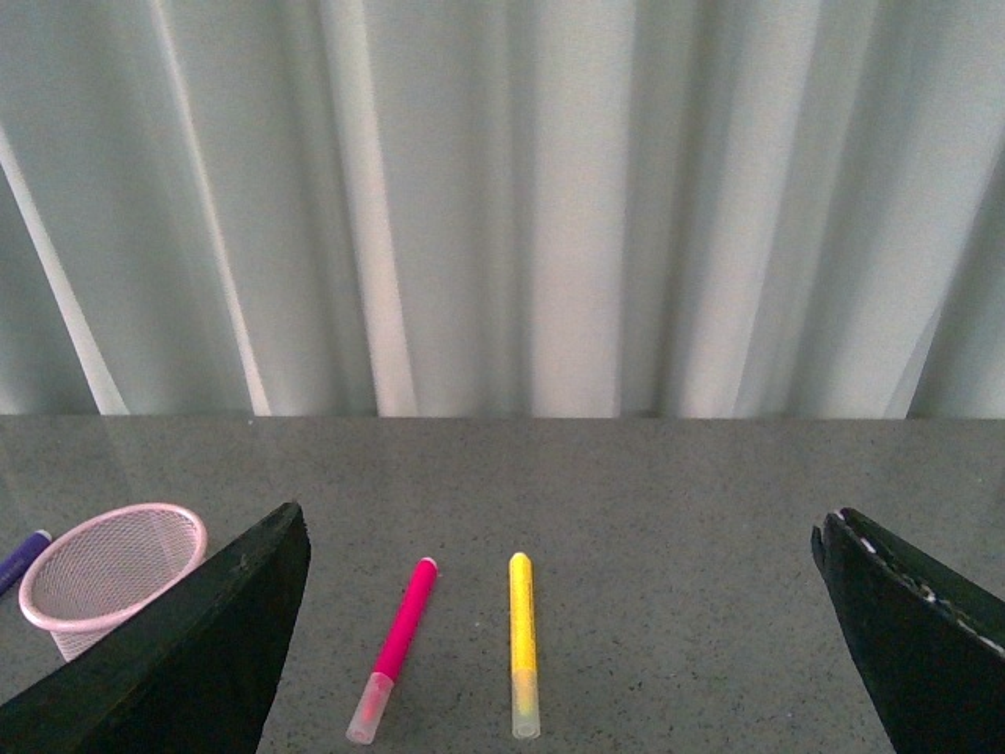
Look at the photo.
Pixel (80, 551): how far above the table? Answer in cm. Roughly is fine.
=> It's 9 centimeters up.
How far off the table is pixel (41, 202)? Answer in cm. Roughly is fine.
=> It's 23 centimeters up.
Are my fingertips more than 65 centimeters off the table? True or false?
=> false
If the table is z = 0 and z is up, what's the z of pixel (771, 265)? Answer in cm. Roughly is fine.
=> It's 16 centimeters up.
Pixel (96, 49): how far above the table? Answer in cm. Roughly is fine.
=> Its height is 35 centimeters.
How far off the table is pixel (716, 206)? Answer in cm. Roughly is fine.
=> Its height is 21 centimeters.
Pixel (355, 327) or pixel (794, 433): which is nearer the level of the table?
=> It's pixel (794, 433).
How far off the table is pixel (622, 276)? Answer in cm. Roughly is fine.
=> Its height is 15 centimeters.
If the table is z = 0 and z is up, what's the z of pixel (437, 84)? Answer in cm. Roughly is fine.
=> Its height is 32 centimeters.
